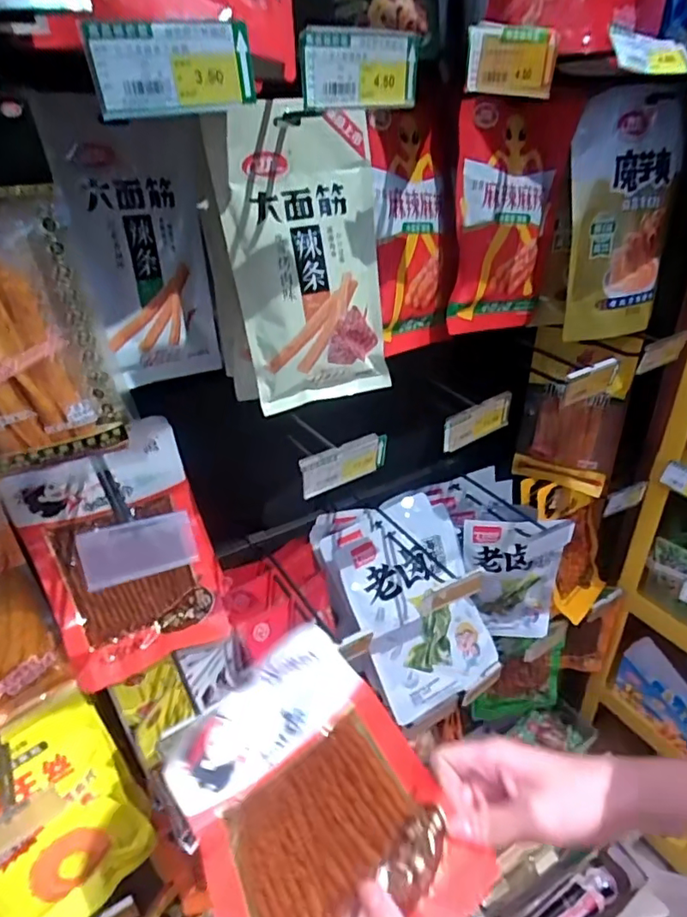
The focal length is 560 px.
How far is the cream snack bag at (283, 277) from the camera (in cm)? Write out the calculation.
Edge pixels: (277, 101), (342, 398)
Physical size ≈ 28.8 cm
Size in the image = √((342 − 277)² + (398 − 101)²) = 304 px
Depth = focal length × physical size / size in the image = 560 × 28.8 / 304 = 53.1 cm
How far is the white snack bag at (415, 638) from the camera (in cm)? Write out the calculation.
Edge pixels: (371, 510), (445, 702)
Physical size ≈ 32.4 cm
Size in the image = √((445 − 371)² + (702 − 510)²) = 206 px
Depth = focal length × physical size / size in the image = 560 × 32.4 / 206 = 88.1 cm
